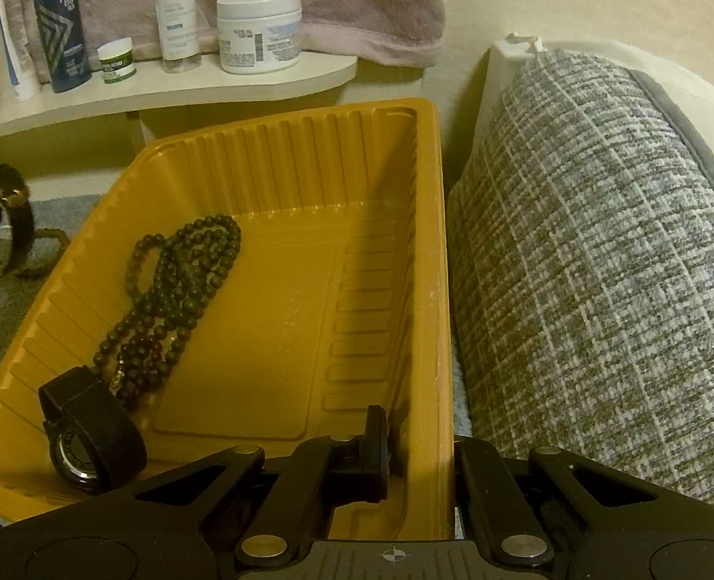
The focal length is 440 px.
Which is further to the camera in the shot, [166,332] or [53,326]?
[166,332]

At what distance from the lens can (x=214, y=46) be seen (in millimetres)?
315

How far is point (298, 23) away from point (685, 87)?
29.0cm

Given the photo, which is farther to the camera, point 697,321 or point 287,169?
point 287,169

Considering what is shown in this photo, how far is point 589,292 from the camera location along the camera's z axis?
0.164m

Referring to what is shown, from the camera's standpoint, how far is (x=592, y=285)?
164 mm

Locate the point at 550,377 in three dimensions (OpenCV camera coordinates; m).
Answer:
(0.081, 0.037, 0.171)

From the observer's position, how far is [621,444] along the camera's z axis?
135 millimetres

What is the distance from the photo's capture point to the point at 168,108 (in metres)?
0.309

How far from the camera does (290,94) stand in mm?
286

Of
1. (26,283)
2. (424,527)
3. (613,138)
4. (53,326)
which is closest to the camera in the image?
(424,527)

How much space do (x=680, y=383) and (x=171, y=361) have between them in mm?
242

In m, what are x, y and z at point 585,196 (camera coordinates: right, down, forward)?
(0.102, -0.044, 0.177)

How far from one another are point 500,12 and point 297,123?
0.229 m

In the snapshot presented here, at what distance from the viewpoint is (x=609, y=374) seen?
5.83 inches

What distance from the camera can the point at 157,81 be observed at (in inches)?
11.67

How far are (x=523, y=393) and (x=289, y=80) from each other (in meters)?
0.248

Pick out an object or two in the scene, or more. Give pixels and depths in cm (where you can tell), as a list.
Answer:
- woven grey pillow [620,270]: 15.6 cm
- dark bead necklace [176,288]
